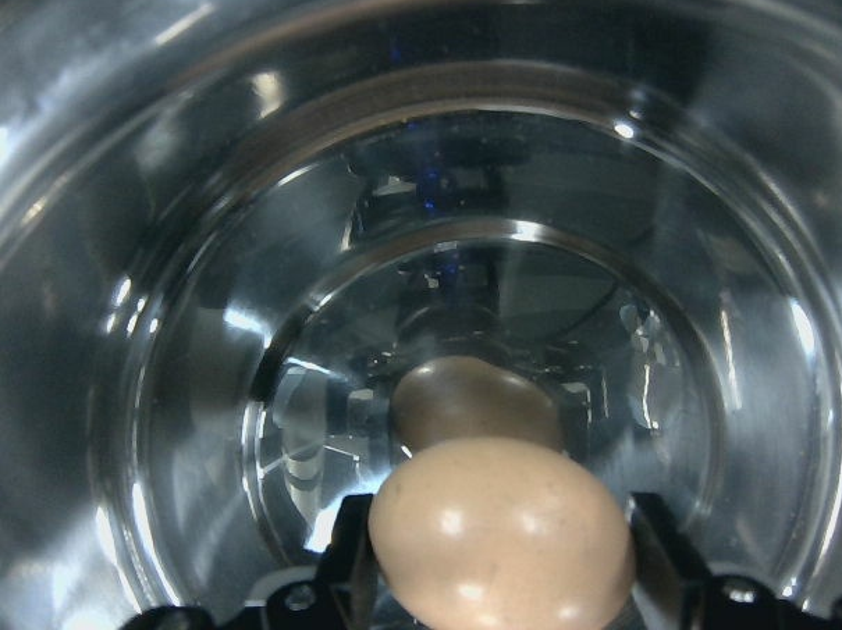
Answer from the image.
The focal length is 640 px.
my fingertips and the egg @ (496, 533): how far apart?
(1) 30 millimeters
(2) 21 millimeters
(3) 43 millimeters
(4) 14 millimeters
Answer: 3
